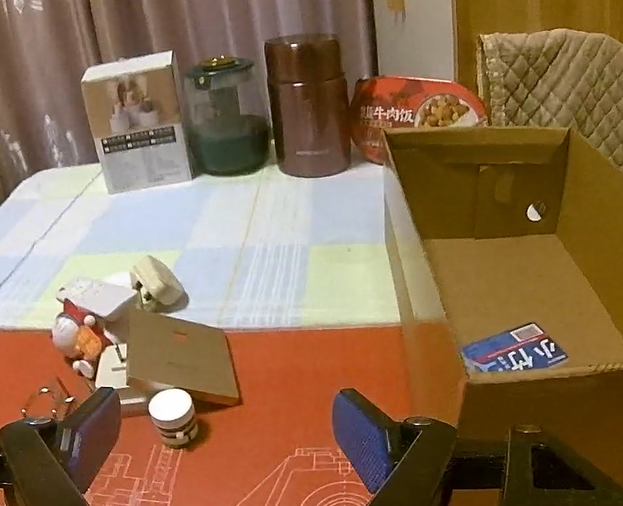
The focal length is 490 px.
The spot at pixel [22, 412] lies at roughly 35.5 centimeters from the camera.
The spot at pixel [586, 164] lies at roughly 44.6 centimeters from the camera.
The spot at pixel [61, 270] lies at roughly 54.0 centimeters from the camera.
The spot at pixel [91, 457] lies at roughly 9.4 centimeters from the camera.
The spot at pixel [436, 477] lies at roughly 7.6 centimeters from the camera.
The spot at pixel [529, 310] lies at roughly 43.6 centimeters from the camera.
